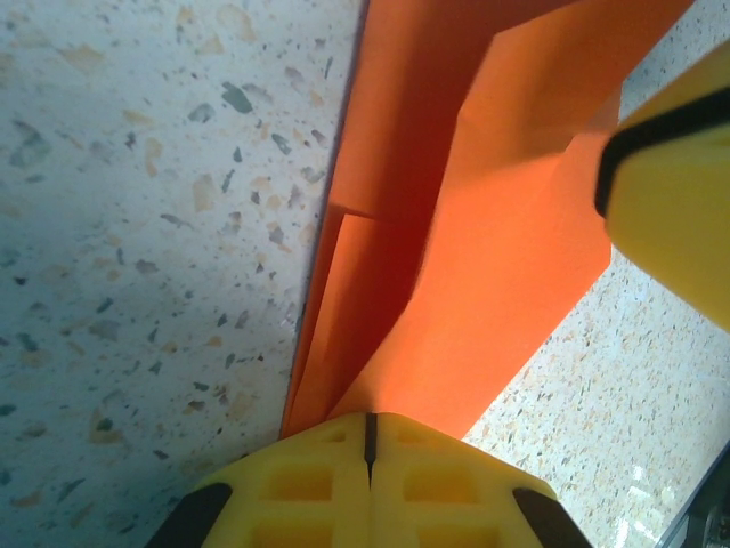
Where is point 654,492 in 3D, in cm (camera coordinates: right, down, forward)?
(15.5, 11.8, 23.6)

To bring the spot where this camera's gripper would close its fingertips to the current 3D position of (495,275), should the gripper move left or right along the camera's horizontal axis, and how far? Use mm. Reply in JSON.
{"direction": "right", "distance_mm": 29}

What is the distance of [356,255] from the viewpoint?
0.081 m

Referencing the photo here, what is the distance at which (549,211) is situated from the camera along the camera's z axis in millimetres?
111

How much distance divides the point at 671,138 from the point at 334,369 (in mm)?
68

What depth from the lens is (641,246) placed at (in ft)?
0.217

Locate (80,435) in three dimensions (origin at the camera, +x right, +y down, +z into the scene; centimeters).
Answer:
(-4.0, 2.3, 6.1)

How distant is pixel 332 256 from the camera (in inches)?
3.13

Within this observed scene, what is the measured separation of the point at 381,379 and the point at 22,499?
58 mm

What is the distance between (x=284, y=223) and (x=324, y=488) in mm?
43

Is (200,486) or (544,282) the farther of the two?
(544,282)

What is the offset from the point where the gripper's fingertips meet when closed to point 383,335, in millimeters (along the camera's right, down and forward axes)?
(2, -22, -6)

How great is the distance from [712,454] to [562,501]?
22.3 centimetres

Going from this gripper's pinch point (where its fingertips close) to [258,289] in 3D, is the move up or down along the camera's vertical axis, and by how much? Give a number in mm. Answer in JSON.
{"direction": "up", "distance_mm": 32}

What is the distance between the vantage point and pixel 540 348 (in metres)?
0.134

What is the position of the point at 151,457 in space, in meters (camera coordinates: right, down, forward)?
(-0.033, 0.028, 0.068)

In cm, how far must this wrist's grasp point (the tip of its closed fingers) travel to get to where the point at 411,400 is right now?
1.2

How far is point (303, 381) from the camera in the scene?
0.269 feet

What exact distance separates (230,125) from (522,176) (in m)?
0.064

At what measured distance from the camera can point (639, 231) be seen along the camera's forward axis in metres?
0.066

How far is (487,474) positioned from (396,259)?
40 mm

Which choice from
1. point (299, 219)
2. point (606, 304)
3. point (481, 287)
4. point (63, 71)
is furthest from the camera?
point (606, 304)

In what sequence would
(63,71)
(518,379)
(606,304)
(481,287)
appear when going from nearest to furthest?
(63,71) → (481,287) → (518,379) → (606,304)

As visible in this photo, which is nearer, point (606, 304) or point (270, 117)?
point (270, 117)

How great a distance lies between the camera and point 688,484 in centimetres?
27.8

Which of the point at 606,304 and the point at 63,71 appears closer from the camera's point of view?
the point at 63,71

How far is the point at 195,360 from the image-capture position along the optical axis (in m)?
0.069
